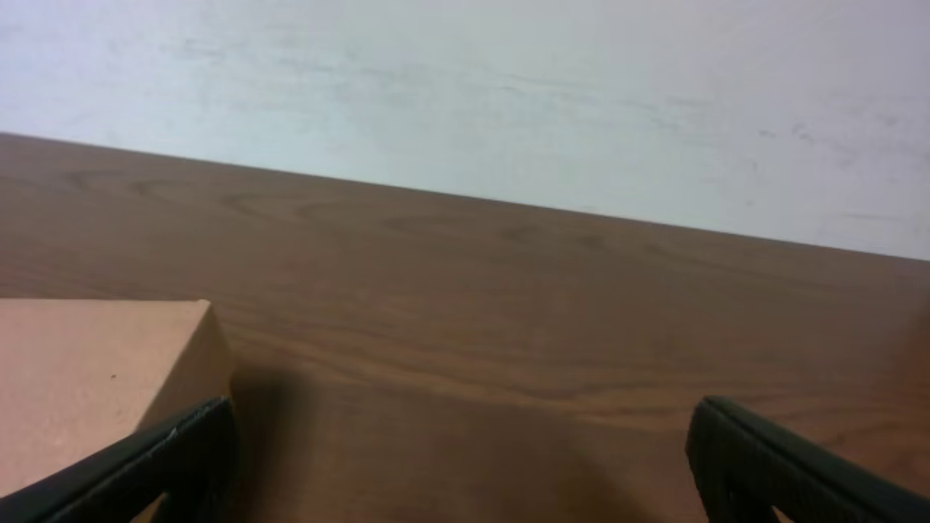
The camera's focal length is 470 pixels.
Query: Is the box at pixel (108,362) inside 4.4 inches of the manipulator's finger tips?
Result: No
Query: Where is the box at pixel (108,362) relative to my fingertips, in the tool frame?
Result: Left: 5.8 inches, down: 1.9 inches, forward: 3.4 inches
